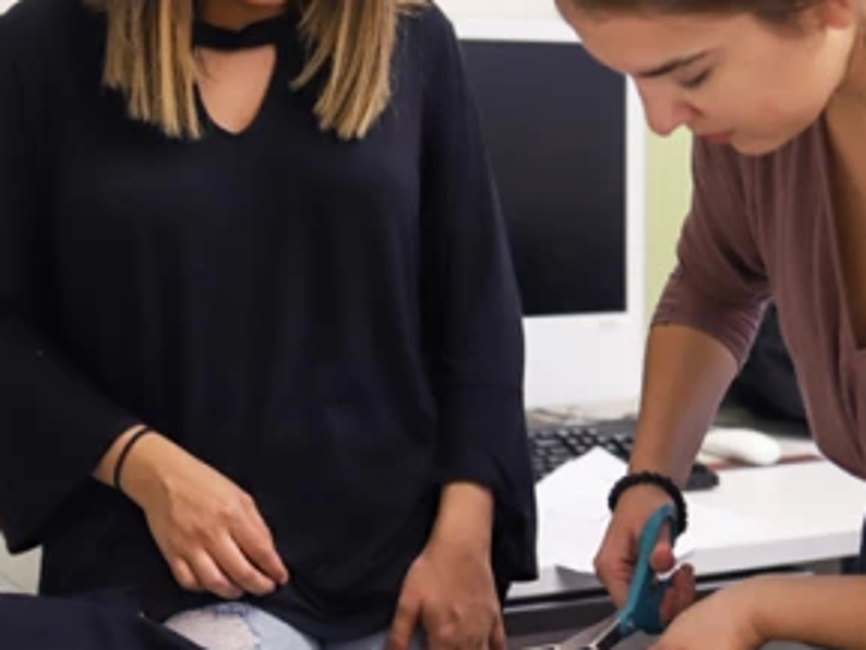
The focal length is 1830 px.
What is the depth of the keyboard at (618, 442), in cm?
223.8
